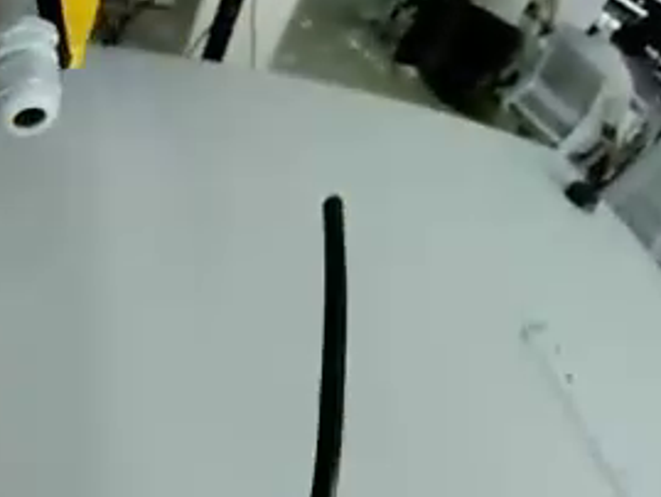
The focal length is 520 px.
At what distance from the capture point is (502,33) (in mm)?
3207

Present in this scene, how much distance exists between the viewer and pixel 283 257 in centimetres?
39.9

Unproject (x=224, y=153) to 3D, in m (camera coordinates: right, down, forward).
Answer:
(-0.097, -0.089, 0.472)

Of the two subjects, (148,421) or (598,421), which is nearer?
(148,421)

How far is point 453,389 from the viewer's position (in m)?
0.37

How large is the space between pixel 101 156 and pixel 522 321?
0.42 metres

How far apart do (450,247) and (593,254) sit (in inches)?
13.46

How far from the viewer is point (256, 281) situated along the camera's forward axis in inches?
14.44

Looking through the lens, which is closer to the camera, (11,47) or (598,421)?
(11,47)

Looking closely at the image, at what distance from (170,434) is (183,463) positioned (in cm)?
1.8

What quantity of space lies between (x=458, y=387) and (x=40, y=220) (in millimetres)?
327

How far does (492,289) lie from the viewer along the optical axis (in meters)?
0.51

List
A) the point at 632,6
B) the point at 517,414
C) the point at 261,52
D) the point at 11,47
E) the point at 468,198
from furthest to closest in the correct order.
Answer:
1. the point at 632,6
2. the point at 261,52
3. the point at 468,198
4. the point at 517,414
5. the point at 11,47

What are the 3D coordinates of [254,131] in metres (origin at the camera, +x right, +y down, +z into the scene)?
(-0.077, -0.121, 0.525)

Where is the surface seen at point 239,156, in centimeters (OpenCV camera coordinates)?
(-8.4, -8.7, 47.8)

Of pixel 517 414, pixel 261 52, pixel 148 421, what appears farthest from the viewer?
pixel 261 52

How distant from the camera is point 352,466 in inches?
11.30

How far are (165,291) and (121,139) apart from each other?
175 millimetres

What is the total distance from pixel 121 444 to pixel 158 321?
0.287 ft

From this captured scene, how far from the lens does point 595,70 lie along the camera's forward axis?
239.6cm

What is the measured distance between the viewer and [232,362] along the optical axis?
305 mm

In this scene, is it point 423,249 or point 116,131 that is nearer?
point 116,131

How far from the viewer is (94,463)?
0.723ft
